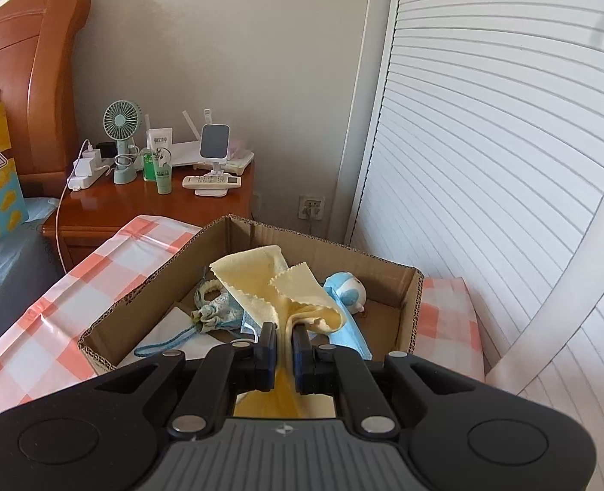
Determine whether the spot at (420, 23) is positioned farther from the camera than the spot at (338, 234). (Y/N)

N

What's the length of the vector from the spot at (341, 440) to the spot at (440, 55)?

Approximately 65.9 cm

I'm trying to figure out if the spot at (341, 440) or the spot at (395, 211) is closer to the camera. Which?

The spot at (341, 440)

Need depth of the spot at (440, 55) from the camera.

Approximately 49.9 cm

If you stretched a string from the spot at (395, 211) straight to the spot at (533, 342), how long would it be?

Approximately 51.3 cm

